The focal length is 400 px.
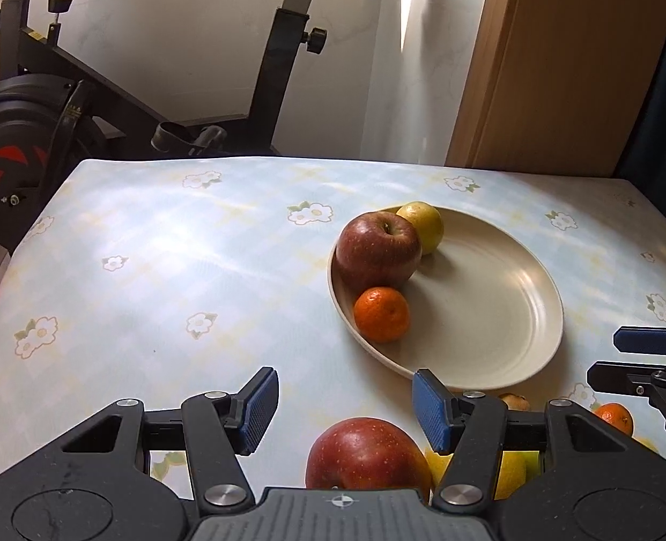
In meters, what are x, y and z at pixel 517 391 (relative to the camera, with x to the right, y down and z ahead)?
(0.135, 0.089, 0.264)

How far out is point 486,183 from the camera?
1.559 ft

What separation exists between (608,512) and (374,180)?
431 millimetres

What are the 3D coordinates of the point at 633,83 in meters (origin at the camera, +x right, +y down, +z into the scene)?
(0.472, -0.303, 0.450)

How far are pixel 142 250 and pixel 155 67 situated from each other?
793 mm

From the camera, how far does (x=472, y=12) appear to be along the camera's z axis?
468 mm

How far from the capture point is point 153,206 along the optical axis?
1.260ft

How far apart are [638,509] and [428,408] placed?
7.6 cm

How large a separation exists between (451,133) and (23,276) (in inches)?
23.87

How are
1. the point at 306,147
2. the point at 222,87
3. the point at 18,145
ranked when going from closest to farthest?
the point at 18,145
the point at 222,87
the point at 306,147

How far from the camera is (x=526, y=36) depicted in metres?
0.402

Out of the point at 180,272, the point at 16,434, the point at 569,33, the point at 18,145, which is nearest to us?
the point at 16,434

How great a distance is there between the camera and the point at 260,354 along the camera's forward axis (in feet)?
0.894

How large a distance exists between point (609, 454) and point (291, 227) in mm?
337

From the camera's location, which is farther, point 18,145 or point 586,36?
point 18,145

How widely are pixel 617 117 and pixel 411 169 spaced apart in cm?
38.3

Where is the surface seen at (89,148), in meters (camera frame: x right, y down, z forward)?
(-0.511, -0.258, 0.702)

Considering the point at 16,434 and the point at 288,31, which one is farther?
the point at 288,31

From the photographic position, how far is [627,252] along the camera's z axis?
1.332ft

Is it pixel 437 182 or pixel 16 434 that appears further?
pixel 437 182

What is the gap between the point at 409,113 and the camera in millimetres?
764

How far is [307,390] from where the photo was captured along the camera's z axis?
25.6cm

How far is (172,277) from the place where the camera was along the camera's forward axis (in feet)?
1.038
